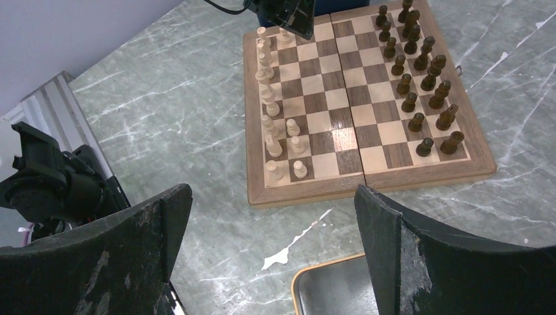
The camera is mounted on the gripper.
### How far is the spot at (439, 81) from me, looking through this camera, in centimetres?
36.6 centimetres.

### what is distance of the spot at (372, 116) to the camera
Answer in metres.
0.364 metres.

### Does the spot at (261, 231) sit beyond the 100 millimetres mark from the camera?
Yep.

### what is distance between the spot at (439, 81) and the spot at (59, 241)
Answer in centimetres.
41.0 centimetres.

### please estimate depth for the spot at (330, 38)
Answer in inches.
16.8 inches.

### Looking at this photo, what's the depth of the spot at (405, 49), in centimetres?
39.1 centimetres.

